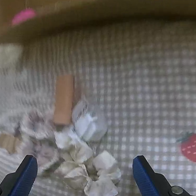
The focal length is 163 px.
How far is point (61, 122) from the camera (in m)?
0.16
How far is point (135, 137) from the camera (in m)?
0.13
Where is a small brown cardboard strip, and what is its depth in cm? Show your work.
Location: (63, 99)
Endpoints: (62, 124), (65, 74)
Apparent span = sqrt((65 - 62)**2 + (124 - 74)**2) = 50 px
Physical span ~ 5.0 cm
Depth = focal length * physical span / apparent span = 163 * 5.0 / 50 = 16.3 cm
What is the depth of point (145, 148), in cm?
12.6
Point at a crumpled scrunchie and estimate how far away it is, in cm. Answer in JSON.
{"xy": [76, 157], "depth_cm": 12.1}
